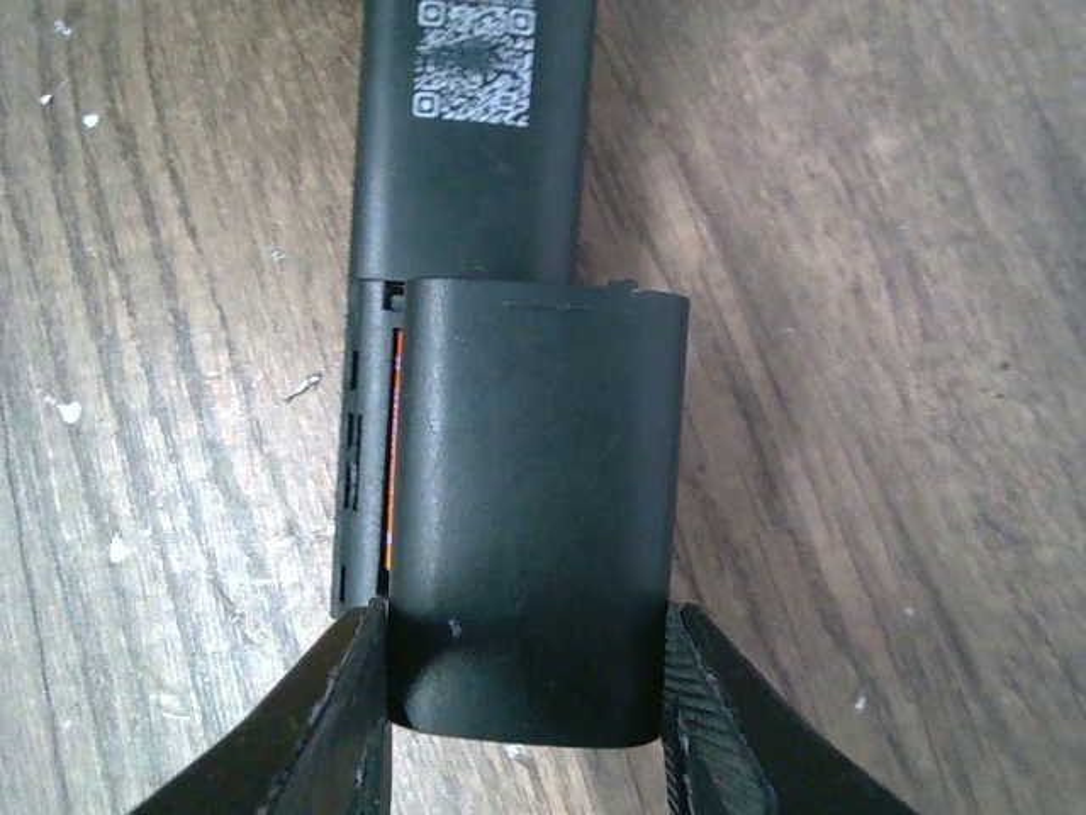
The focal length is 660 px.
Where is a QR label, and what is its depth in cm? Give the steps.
Position in the image: (477, 46)
Opposite edges: (416, 57), (532, 64)
Size in pixels = √((532 − 416)² + (64 − 57)²) = 116 px
Real size ≈ 1.9 cm
Depth = focal length × real size / size in pixels = 660 × 1.9 / 116 = 10.8 cm
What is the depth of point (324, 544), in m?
0.133
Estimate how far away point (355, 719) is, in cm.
6.3
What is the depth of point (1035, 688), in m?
0.115
